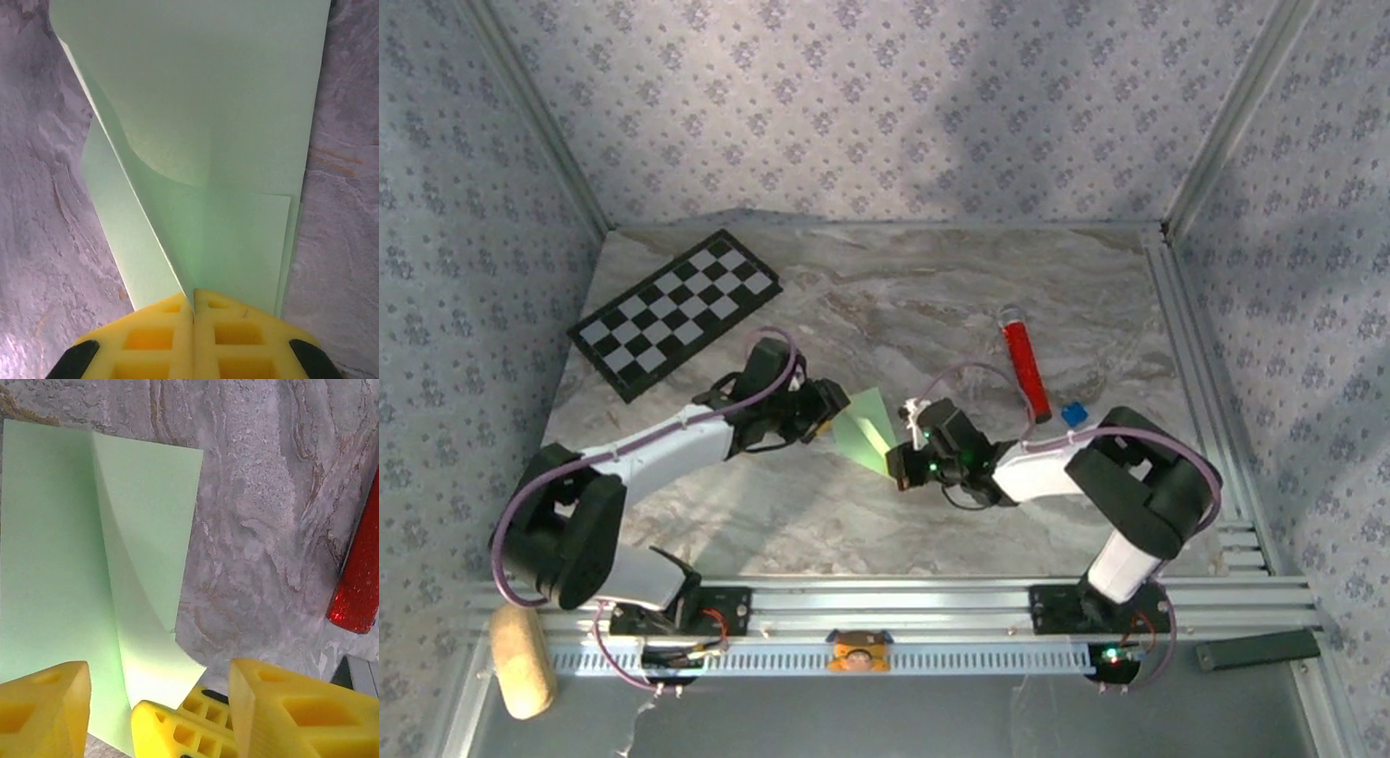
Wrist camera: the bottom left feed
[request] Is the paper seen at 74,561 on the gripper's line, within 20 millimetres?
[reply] no
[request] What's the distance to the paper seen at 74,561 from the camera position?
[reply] 153 millimetres
